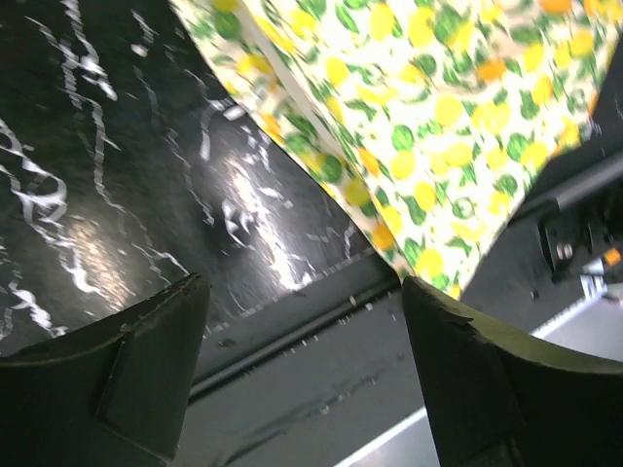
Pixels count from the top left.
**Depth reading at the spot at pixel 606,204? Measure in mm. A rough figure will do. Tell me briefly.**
In camera coordinates, the spot at pixel 606,204 has a depth of 380mm.

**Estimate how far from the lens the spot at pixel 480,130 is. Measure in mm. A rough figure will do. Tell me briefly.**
The distance from the camera to the spot at pixel 480,130 is 287mm.

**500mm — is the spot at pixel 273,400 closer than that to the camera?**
yes

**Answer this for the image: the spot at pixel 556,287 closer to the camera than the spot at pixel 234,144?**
no

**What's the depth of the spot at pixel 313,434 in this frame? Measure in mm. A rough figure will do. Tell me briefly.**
The spot at pixel 313,434 is at a depth of 318mm.

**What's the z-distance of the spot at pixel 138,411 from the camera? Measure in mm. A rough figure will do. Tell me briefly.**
Along the camera's viewing axis, the spot at pixel 138,411 is 86mm out.

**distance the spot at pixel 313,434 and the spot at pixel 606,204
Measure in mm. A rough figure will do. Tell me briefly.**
The spot at pixel 313,434 and the spot at pixel 606,204 are 363mm apart.

